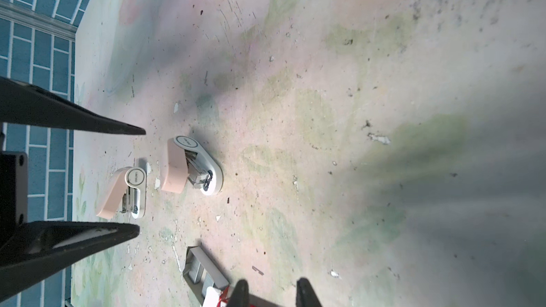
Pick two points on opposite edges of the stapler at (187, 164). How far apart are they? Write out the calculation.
Actual size ≈ 4.7 cm
Edge pixels: (162, 163), (219, 167)
Apparent size = sqrt((219 - 162)^2 + (167 - 163)^2) = 57 px
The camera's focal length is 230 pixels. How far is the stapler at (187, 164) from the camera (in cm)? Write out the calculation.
Distance from the camera = focal length * actual size / apparent size = 230 * 4.7 / 57 = 19.0 cm
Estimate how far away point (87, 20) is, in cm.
60.4
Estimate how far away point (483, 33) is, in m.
0.100
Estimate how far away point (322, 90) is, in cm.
14.9
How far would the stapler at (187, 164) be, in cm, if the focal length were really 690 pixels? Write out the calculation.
Distance from the camera = focal length * actual size / apparent size = 690 * 4.7 / 57 = 56.9 cm
